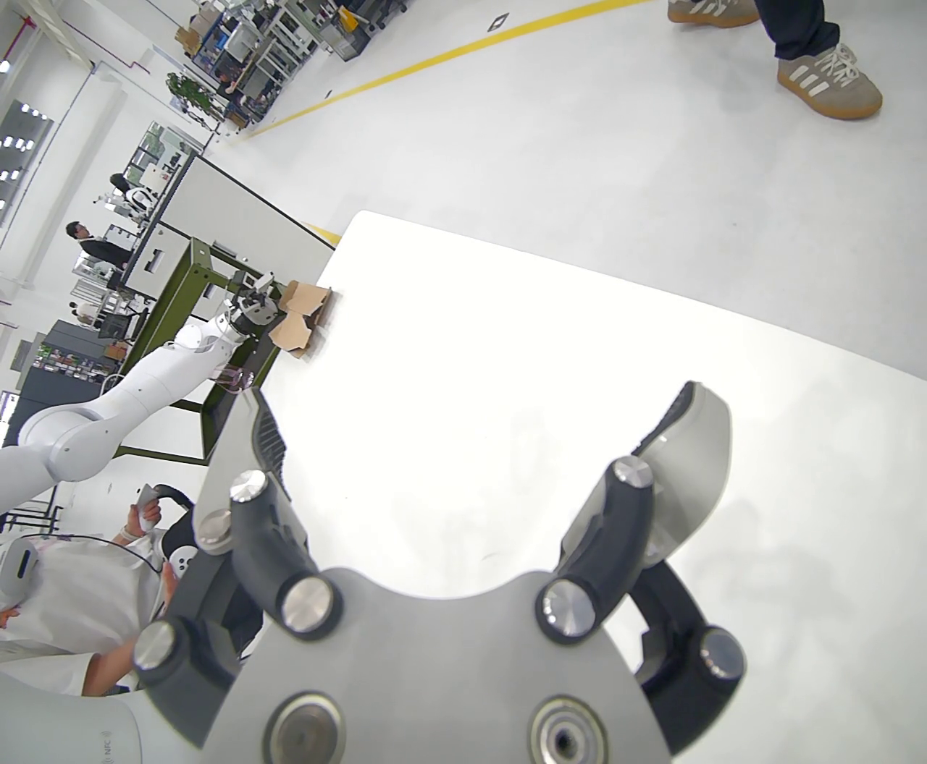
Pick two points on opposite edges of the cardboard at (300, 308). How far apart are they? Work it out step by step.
Actual size ≈ 14.4 cm
Edge pixels: (284, 349), (310, 284)
Size in the image = √((310 - 284)² + (349 - 284)²) = 70 px
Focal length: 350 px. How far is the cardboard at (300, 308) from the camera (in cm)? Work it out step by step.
Distance from the camera = focal length · actual size / size in the image = 350 · 14.4 / 70 = 72.0 cm
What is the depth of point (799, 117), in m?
0.825
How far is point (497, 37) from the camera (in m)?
1.944
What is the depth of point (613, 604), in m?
0.060
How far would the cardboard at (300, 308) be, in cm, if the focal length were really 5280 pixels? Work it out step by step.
Distance from the camera = focal length · actual size / size in the image = 5280 · 14.4 / 70 = 1086.2 cm
